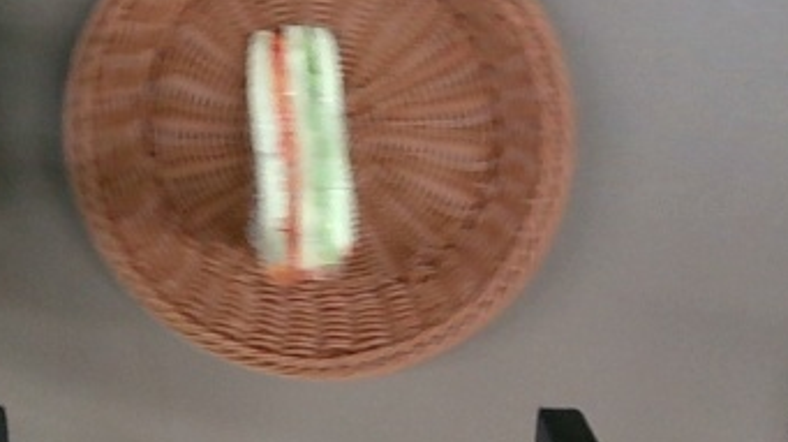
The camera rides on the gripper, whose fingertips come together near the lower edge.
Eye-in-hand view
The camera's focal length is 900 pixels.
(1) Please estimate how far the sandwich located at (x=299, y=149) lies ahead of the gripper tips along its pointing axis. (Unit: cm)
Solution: 32.9 centimetres
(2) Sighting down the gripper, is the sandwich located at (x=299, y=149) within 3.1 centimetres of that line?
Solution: Yes
